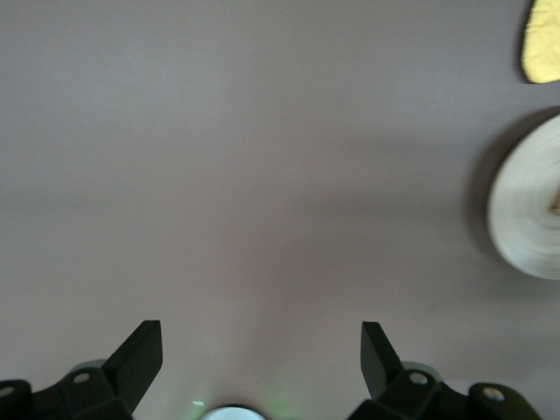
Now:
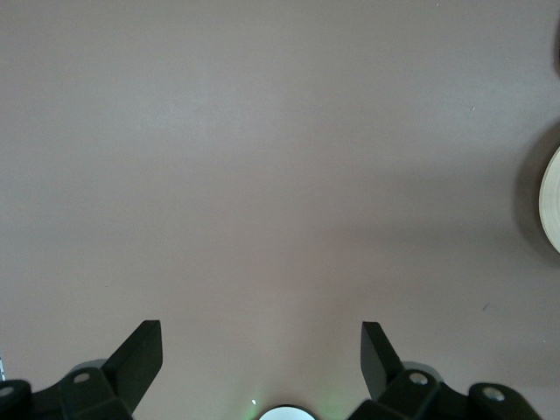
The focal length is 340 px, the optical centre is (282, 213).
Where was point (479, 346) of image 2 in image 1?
[424, 342]
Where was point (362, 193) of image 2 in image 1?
[313, 191]
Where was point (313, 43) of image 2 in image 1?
[262, 21]
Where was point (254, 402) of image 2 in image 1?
[195, 402]
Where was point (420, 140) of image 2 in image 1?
[376, 136]
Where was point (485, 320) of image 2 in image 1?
[431, 318]
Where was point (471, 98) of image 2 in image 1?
[430, 93]
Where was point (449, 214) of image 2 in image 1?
[402, 214]
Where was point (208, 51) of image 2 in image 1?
[139, 22]
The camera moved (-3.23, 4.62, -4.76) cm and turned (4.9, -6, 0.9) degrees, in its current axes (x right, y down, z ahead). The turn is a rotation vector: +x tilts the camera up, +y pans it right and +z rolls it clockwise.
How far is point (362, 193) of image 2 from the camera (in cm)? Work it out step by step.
Match in image 1: (313, 191)
Lens distortion: small
With the camera's turn undone = (313, 191) rotated by (-4.9, 6, -0.9) degrees = (349, 219)
Shift in y = 219 − 193 = 26 px
Pixels from centre = 219 − 213 = 6 px
Depth = (focal length × move down − pixels from centre × move ahead) ÷ shift = (340 × 4.62 − 6 × (-4.76)) ÷ 26 = (1570.8 − (-28.56)) ÷ 26 = 1599.36 ÷ 26 = 61.5 cm
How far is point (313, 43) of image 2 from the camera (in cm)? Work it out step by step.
Match in image 1: (262, 21)
Lens distortion: small
With the camera's turn undone = (262, 21) rotated by (-4.9, 6, -0.9) degrees = (295, 58)
Shift in x = 295 − 313 = -18 px
Pixels from centre = 295 − 282 = 13 px
Depth = (focal length × move right − pixels from centre × move ahead) ÷ shift = (340 × (-3.23) − 13 × (-4.76)) ÷ (-18) = (-1098.2 − (-61.88)) ÷ (-18) = -1036.32 ÷ (-18) = 57.6 cm
